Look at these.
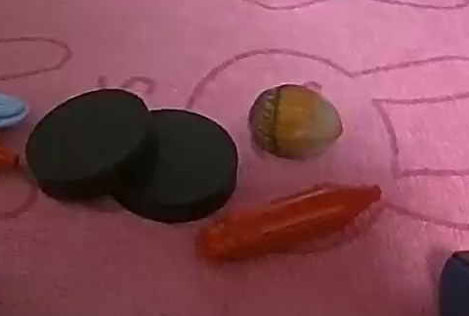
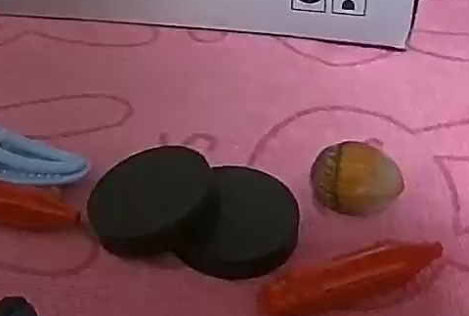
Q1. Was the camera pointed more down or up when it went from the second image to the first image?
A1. down

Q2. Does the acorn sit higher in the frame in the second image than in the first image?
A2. no

